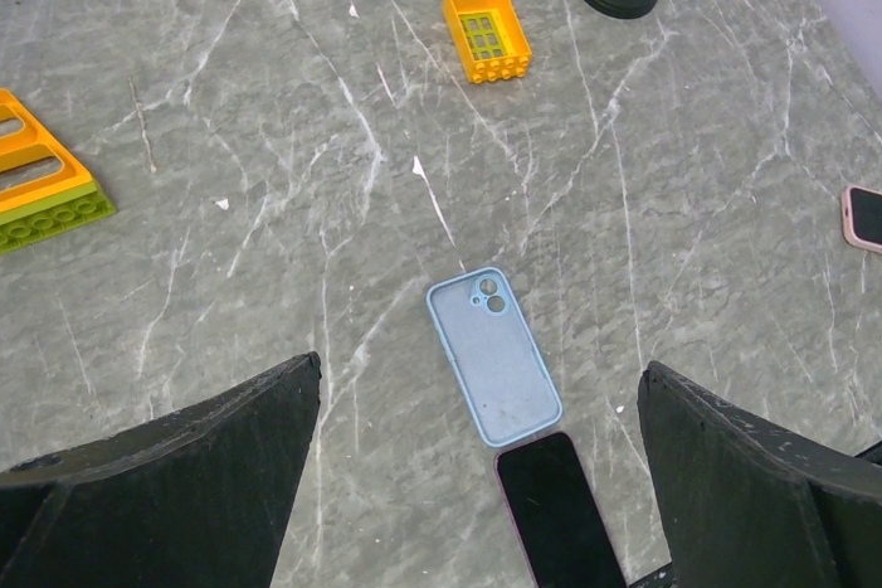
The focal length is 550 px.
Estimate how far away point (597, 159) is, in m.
0.570
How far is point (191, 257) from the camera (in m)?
0.457
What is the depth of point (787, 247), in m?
0.587
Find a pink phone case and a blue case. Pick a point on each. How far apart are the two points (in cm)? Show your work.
Pink phone case: at (856, 239), depth: about 60.1 cm
Blue case: at (481, 326), depth: about 48.7 cm
Difference in the image plane: about 42.4 cm
Depth difference = 60.1 - 48.7 = 11.4 cm
Straight-line distance = sqrt(difference in the image plane^2 + depth difference^2) = sqrt(42.4^2 + 11.4^2) = 43.9 cm
